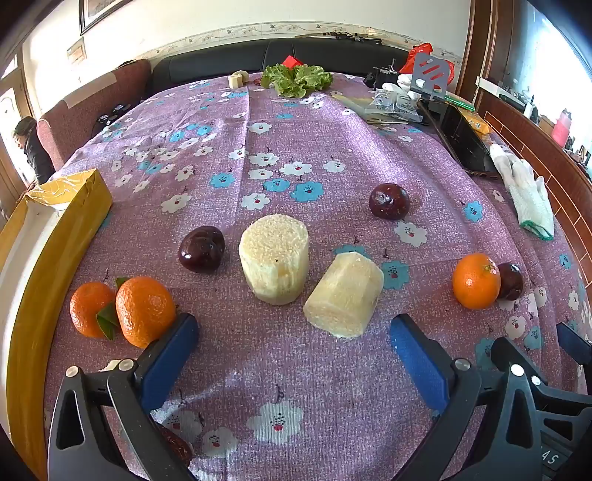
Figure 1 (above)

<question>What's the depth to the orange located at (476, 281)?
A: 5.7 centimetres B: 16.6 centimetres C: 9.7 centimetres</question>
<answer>C</answer>
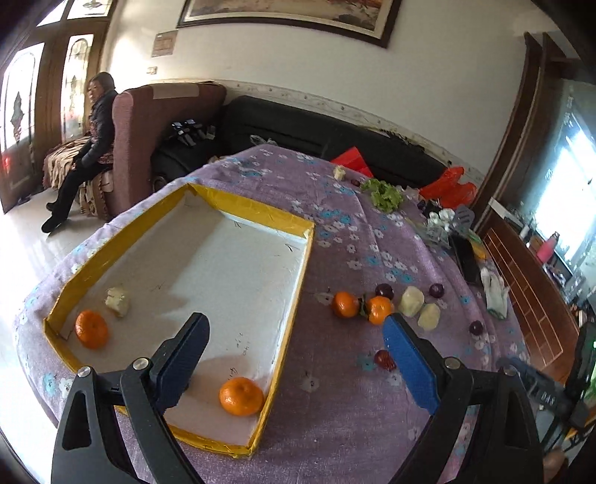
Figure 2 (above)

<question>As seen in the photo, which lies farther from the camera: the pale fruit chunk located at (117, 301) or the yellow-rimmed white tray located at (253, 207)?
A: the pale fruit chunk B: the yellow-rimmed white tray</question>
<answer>B</answer>
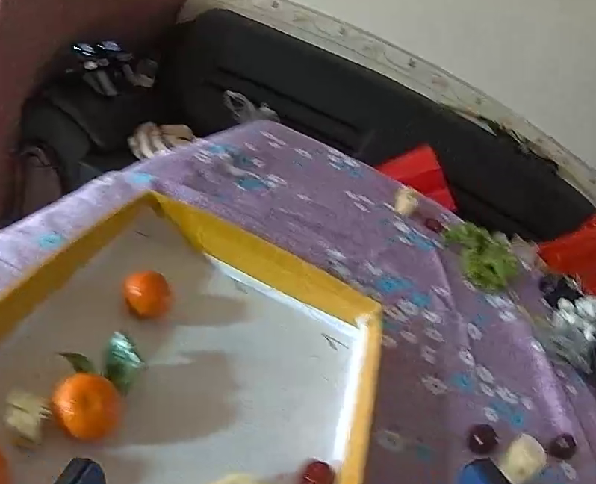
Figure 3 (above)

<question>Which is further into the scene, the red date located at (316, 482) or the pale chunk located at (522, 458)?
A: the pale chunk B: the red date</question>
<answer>A</answer>
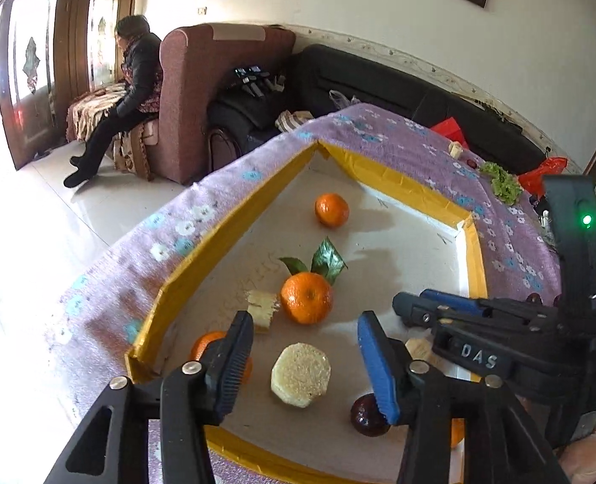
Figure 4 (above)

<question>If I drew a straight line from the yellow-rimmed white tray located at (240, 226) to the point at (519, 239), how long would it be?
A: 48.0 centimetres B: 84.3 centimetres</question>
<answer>A</answer>
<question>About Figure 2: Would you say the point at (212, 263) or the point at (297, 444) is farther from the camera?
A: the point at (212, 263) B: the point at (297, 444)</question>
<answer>A</answer>
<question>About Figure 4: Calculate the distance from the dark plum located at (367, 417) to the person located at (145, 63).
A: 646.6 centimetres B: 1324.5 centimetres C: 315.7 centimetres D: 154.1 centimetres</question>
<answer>D</answer>
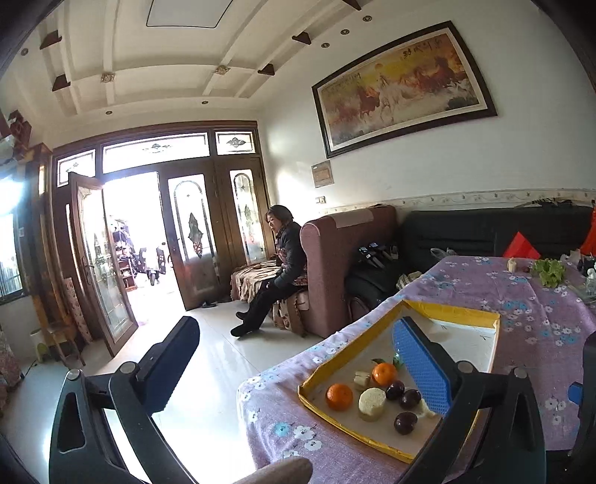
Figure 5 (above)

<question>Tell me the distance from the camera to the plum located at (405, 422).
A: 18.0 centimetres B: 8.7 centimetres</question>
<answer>A</answer>
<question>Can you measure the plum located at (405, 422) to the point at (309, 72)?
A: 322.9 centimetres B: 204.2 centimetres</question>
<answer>A</answer>
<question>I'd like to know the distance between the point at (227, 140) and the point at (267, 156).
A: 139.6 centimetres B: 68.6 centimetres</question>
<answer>B</answer>
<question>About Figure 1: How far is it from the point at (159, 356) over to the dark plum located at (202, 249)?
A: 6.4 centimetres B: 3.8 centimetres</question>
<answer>A</answer>
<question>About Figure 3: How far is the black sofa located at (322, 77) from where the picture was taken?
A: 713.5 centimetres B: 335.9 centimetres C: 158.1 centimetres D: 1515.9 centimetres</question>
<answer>C</answer>
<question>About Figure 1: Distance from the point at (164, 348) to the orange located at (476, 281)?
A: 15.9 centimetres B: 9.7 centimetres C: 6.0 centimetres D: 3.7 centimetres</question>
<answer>A</answer>
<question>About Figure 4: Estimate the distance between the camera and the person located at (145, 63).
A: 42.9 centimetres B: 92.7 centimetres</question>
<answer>B</answer>
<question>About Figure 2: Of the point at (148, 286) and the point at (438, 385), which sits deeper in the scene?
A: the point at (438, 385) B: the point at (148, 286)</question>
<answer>B</answer>
